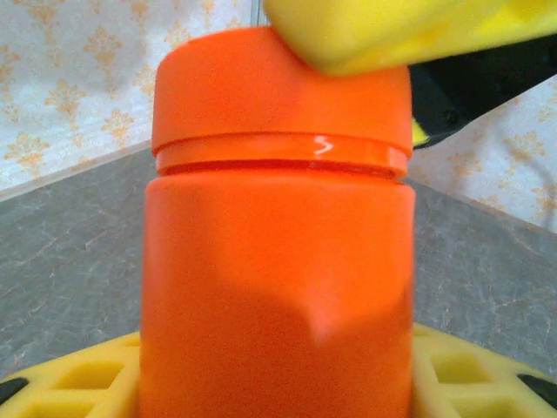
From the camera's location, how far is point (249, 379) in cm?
5.2

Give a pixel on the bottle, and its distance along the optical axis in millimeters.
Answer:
[277, 261], 51 millimeters

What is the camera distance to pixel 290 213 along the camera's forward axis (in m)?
0.05

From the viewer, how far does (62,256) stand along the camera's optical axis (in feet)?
1.27

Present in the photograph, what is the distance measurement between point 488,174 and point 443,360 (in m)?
0.64

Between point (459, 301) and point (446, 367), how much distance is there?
389 mm

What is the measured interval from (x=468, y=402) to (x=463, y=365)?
1.3 cm

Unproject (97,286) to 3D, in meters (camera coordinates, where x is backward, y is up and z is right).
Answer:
(-0.361, -0.082, -0.187)

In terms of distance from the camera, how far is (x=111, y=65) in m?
0.54

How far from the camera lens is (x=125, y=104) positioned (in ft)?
1.91

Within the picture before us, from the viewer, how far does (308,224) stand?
0.05m

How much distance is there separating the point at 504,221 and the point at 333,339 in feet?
2.00

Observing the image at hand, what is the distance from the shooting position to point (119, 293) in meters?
0.36

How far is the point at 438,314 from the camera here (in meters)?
0.38

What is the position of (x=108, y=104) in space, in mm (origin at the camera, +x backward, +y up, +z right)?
(-558, 172, -272)

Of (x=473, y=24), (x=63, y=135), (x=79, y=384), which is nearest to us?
(x=473, y=24)

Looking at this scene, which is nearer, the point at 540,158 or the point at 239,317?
the point at 239,317

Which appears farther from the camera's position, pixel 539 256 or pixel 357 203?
pixel 539 256
